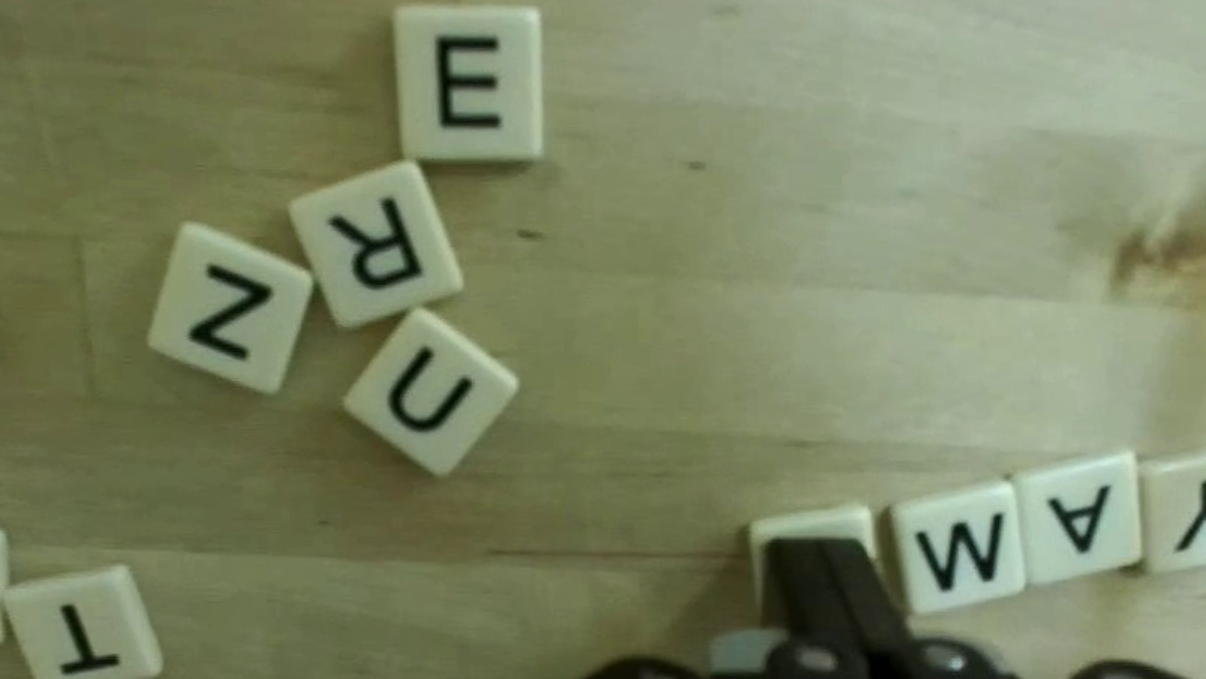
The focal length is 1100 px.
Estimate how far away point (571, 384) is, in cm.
16.2
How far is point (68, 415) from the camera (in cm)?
16.0
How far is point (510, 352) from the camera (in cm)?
16.0
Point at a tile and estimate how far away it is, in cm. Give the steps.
Location: (232, 300)
Edge pixels: (164, 282), (296, 333)
Size in pixels = sqrt((296 - 164)^2 + (333 - 282)^2) = 142 px
Actual size ≈ 1.9 cm
Depth = focal length * actual size / size in pixels = 1100 * 1.9 / 142 = 14.7 cm
